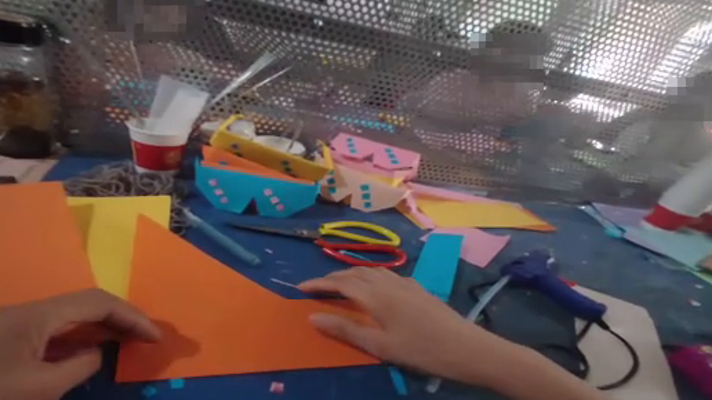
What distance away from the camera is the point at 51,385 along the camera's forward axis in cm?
20.1

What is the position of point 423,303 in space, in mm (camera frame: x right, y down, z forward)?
(47, 98, 308)

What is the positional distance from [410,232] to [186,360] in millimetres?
352

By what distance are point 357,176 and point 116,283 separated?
0.342 metres

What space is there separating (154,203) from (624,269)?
0.620m

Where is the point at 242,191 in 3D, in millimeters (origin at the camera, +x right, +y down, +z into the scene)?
(-131, -12, 485)

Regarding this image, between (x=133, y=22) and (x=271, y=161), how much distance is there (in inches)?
26.43

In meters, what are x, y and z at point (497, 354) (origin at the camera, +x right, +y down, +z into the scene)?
(0.089, 0.131, 0.275)

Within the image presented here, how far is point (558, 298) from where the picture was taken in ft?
1.556

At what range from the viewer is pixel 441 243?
1.797 feet

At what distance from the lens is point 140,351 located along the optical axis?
0.269m

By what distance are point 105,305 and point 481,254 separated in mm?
432

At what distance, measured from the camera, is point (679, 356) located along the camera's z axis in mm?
424

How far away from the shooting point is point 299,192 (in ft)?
1.648

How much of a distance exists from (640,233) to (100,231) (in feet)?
2.691

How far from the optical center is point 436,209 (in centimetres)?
64.4

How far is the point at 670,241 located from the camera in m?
0.784

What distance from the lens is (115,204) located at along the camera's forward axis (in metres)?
0.400
